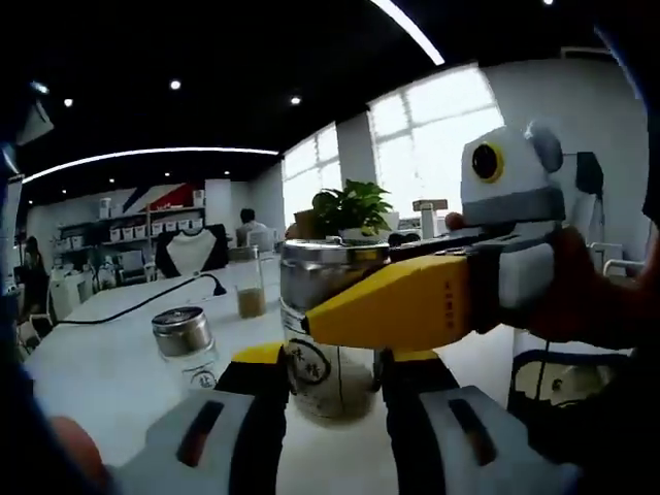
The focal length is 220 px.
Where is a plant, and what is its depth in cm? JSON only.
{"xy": [356, 206], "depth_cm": 96.1}
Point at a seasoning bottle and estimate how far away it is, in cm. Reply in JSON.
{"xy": [243, 258], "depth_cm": 33.4}
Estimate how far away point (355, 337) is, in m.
0.052
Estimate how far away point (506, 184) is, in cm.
9.6
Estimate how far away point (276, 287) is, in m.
0.548
